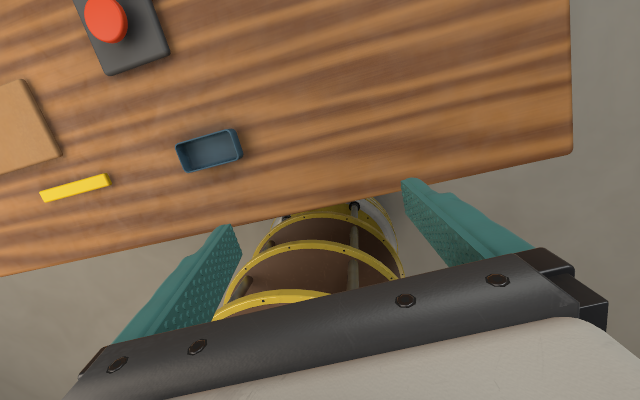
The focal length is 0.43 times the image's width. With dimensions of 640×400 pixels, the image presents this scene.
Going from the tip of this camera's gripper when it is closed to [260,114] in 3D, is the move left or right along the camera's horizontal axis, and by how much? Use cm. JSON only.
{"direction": "left", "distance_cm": 11.1}

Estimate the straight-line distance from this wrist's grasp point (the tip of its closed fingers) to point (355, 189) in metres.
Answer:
0.384

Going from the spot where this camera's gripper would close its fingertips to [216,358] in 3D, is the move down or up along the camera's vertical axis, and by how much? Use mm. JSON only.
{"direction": "down", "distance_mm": 23}

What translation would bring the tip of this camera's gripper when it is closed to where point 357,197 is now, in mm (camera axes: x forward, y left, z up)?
(381, -75, 17)

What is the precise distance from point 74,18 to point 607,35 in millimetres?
1666

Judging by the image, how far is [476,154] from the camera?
1.689 feet

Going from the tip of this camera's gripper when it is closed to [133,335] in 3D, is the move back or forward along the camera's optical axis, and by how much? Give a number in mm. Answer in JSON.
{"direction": "back", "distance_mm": 89}

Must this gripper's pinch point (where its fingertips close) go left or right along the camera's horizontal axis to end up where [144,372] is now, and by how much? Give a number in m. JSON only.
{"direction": "left", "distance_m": 0.039}

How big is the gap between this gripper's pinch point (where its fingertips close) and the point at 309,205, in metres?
0.398

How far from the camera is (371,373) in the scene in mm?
50

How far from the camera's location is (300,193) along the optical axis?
57.7 centimetres

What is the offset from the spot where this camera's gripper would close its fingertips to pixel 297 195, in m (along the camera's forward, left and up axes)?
(0.394, 0.045, 0.021)

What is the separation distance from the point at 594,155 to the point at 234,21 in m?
1.502

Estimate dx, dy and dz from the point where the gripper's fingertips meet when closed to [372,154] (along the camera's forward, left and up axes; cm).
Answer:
(35.2, -9.9, 9.8)

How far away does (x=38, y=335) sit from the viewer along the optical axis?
6.438ft

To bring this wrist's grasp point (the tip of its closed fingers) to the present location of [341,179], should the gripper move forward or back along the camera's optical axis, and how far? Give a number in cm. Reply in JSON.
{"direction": "forward", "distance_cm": 37.3}

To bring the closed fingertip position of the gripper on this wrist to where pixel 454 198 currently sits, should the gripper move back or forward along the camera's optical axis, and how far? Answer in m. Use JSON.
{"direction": "back", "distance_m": 0.052}

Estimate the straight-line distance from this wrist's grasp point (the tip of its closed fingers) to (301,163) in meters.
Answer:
0.384

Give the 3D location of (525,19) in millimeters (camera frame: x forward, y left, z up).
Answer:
(446, -320, 281)

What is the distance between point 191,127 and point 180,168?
9.0cm
